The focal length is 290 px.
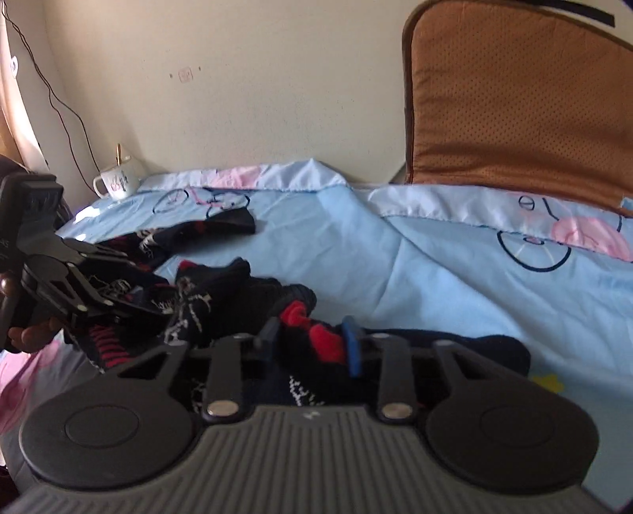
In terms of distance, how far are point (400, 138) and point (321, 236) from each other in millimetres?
200

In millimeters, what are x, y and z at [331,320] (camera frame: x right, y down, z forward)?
(16, 49, 219)

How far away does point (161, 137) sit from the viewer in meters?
0.574

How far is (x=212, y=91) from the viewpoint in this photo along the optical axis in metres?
0.470

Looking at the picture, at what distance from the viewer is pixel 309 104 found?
0.418m

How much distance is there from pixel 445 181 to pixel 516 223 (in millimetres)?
111

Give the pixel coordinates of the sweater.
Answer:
(222, 293)

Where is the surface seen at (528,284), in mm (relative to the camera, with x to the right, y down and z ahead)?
(174, 23, 187)

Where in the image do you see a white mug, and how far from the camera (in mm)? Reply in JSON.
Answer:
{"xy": [117, 184], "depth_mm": 573}

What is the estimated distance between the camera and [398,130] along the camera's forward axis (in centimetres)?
37.9

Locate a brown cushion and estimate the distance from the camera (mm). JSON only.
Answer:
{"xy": [514, 99], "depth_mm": 231}

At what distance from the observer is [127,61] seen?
474mm

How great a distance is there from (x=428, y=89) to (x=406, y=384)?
0.320 meters

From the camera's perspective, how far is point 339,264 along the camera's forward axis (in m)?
0.272

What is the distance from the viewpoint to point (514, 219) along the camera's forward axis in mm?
252

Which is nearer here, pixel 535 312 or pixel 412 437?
pixel 412 437

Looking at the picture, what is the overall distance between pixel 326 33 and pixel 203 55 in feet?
0.793

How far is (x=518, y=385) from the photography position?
55 millimetres

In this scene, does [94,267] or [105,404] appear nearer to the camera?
[105,404]

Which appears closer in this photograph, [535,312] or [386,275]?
[535,312]
